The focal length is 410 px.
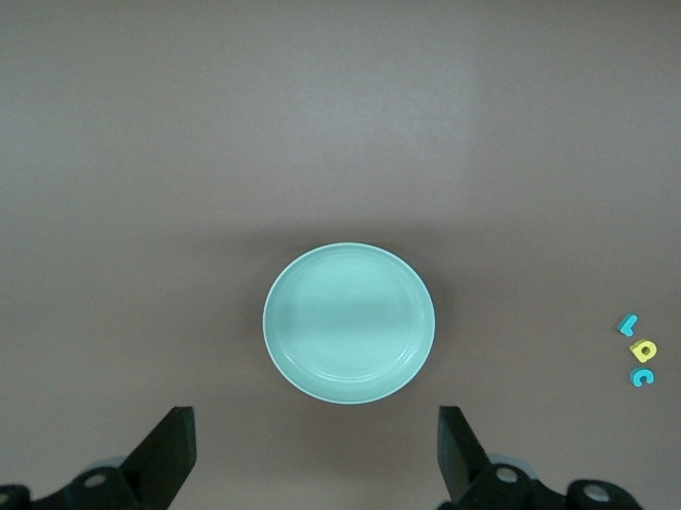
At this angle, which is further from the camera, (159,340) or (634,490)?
(634,490)

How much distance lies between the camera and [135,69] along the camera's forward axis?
1.451 ft

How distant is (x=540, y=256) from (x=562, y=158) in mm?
112

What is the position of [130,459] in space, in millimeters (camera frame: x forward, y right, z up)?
(115, -60, -56)

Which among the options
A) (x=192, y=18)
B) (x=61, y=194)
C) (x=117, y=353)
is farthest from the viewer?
(x=117, y=353)

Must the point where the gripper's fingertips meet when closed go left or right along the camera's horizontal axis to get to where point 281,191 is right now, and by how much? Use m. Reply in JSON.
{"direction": "left", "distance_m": 0.060}

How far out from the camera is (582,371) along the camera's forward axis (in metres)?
0.508

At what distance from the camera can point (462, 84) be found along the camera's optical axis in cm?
44.1

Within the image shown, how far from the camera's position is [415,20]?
1.406 ft

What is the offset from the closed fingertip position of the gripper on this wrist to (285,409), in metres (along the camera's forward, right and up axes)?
(0.360, -0.064, -0.129)

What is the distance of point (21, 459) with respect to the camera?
54.5cm

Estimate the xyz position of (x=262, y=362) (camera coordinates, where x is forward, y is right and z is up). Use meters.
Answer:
(0.511, -0.101, -0.128)

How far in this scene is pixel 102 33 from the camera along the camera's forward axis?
0.435m

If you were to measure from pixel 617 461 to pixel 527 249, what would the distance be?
12.49 inches

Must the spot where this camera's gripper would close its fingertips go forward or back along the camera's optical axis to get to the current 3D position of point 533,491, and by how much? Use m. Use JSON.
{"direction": "back", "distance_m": 0.066}

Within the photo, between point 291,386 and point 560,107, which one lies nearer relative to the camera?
point 560,107

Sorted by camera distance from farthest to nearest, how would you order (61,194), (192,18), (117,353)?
(117,353), (61,194), (192,18)

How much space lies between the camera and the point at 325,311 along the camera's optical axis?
49.2 cm

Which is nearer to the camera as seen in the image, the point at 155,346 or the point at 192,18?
the point at 192,18

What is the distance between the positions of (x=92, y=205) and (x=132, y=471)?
0.446 m

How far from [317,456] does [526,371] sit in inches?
11.33

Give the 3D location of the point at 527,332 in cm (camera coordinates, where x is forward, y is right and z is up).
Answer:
(49.8, 22.2, -8.8)

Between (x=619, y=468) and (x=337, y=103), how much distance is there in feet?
1.913

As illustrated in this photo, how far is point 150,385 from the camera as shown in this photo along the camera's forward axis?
0.520 m

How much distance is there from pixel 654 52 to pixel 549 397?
407 millimetres

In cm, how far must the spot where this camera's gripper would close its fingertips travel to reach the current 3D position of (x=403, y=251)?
33.4

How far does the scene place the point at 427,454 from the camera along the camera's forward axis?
1.754ft
